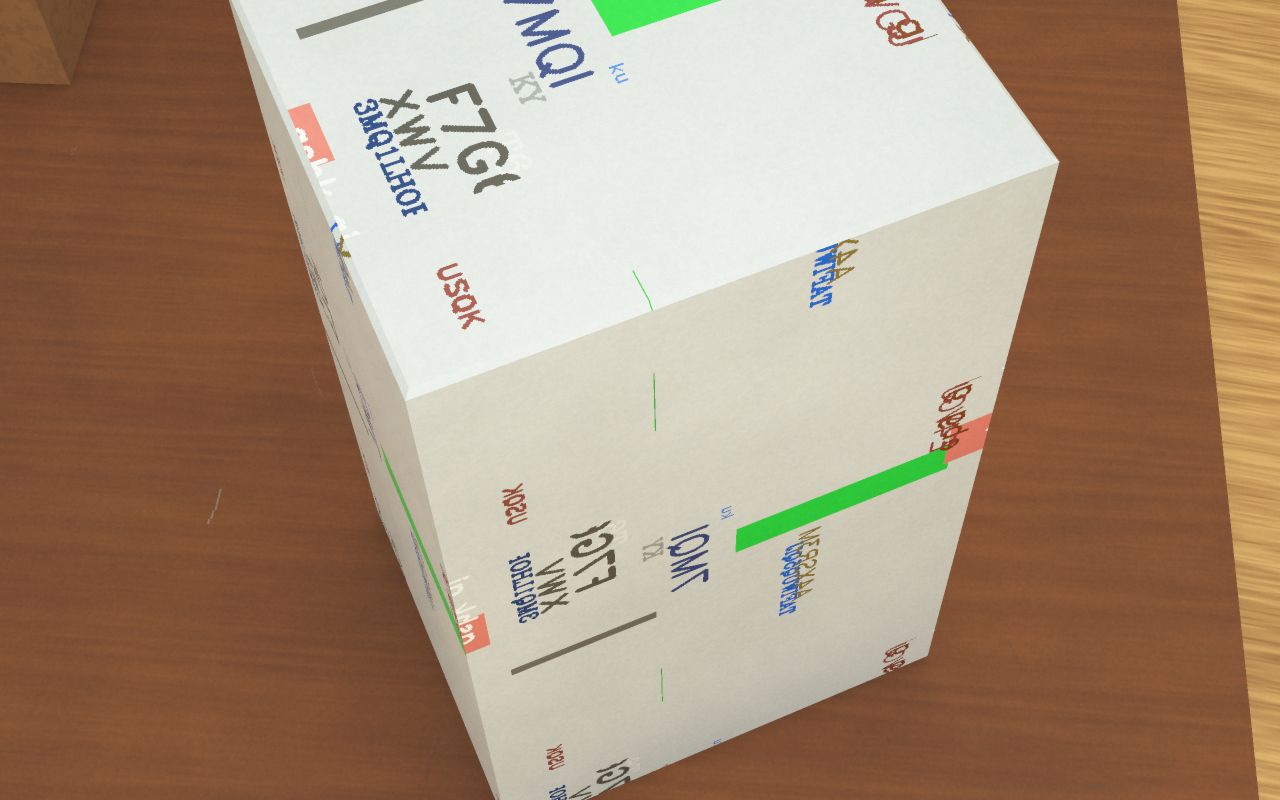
Tell me the distance between the camera and the surface at (x=1028, y=307). A rough figure will do. Reply in plain English. Answer: Along the camera's viewing axis, the surface at (x=1028, y=307) is 351 mm out.
More than 300 mm between the camera and the surface at (x=1047, y=251)? Answer: Yes.
How far from the camera would you say the surface at (x=402, y=110) is? A rough figure will do. Reply in plain English. Answer: The surface at (x=402, y=110) is at a depth of 207 mm.
The surface at (x=322, y=28) from the surface at (x=1028, y=307), distance? A rough figure will do. Reply in plain English. Answer: The direct distance between the surface at (x=322, y=28) and the surface at (x=1028, y=307) works out to 180 mm.
What's the camera depth reading for the surface at (x=995, y=345)? A rough figure will do. Reply in plain English. Answer: The surface at (x=995, y=345) sits 230 mm from the camera.
What's the range from the camera to the surface at (x=1014, y=306)? A rough figure will do. Reply in plain English. Answer: The depth of the surface at (x=1014, y=306) is 224 mm.
Between the surface at (x=402, y=110) and the surface at (x=1014, y=306), how far is it? A rough figure will do. Reply in plain English. Answer: Measured point to point, the surface at (x=1014, y=306) and the surface at (x=402, y=110) are 78 mm apart.
